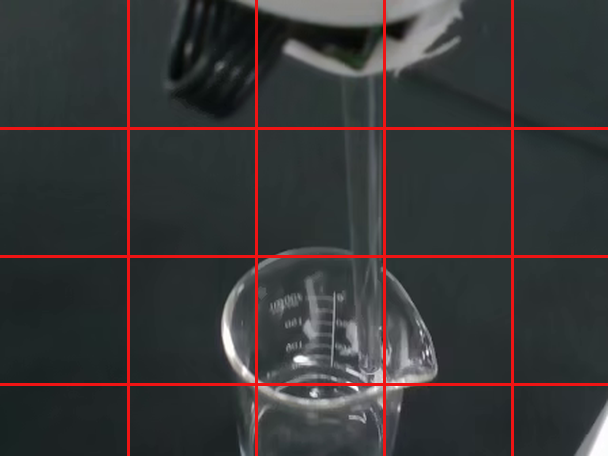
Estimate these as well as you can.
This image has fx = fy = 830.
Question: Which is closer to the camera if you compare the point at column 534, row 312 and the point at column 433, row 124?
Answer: point at column 534, row 312

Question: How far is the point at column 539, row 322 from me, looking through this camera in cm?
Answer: 40.1

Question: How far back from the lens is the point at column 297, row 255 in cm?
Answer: 30.4

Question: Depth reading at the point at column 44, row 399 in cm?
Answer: 37.3

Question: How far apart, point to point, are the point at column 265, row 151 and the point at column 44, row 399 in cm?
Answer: 18.5

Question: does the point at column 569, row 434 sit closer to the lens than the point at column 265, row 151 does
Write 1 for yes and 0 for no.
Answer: 1

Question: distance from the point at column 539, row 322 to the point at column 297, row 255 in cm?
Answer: 15.7

